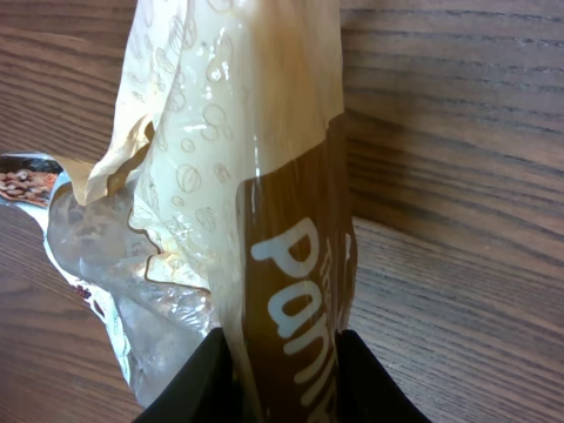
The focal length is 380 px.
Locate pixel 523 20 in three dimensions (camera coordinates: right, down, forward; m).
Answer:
(0.086, -0.068, 0.132)

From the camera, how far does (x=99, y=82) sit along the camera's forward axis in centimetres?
20.4

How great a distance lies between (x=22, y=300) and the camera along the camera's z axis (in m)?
0.271

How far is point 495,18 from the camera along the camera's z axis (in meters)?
0.135

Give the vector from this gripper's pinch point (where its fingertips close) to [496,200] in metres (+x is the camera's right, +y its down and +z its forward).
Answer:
(0.083, -0.039, 0.053)

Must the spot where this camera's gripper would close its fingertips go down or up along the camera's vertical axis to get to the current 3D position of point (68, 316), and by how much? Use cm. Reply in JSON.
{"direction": "down", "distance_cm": 3.6}

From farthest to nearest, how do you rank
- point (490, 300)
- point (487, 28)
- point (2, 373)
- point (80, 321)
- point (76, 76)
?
point (2, 373)
point (80, 321)
point (76, 76)
point (490, 300)
point (487, 28)

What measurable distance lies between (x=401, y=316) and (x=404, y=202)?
5.3 cm

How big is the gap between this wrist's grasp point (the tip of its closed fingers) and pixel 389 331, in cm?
9.8

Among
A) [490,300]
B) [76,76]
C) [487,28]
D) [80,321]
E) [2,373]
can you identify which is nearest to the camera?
[487,28]

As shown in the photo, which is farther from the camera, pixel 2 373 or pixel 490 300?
pixel 2 373

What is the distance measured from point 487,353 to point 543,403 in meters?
0.031

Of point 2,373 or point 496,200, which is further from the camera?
point 2,373

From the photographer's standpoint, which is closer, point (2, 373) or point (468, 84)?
point (468, 84)

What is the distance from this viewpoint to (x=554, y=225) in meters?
0.143

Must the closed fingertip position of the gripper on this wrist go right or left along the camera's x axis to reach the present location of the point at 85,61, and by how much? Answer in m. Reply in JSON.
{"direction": "left", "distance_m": 0.107}

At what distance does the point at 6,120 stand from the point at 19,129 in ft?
0.038

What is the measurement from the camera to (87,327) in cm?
25.3

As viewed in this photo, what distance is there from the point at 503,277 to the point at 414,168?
58 mm

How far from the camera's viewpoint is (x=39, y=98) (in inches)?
8.72

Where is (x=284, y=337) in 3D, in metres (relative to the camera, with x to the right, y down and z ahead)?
(0.001, 0.023, 0.070)

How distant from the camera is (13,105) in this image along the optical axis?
23.0cm

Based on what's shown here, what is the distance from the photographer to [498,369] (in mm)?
163

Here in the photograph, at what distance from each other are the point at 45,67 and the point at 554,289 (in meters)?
0.274

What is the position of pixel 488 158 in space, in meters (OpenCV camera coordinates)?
(0.080, -0.021, 0.146)

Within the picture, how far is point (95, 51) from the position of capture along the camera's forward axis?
200 millimetres
